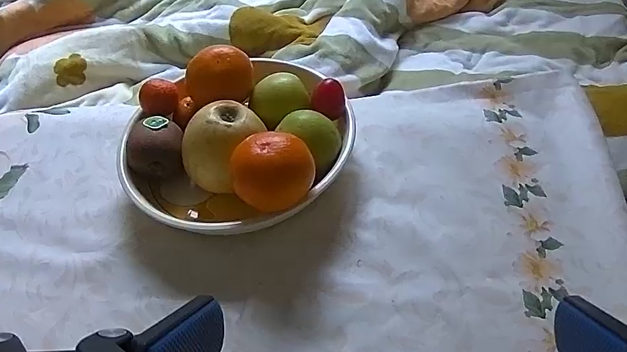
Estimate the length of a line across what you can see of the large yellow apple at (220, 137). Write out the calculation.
Actual size ≈ 6.9 cm
Edge pixels: (196, 185), (239, 103)
Apparent size = √((239 - 196)² + (185 - 103)²) = 93 px
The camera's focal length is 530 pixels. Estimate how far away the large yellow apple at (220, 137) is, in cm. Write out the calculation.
Distance = focal length · actual size / apparent size = 530 · 6.9 / 93 = 39.3 cm
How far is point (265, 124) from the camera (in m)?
0.41
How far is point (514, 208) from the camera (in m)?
0.40
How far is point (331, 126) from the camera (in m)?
0.39
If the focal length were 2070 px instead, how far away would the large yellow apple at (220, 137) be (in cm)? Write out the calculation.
Distance = focal length · actual size / apparent size = 2070 · 6.9 / 93 = 153.6 cm
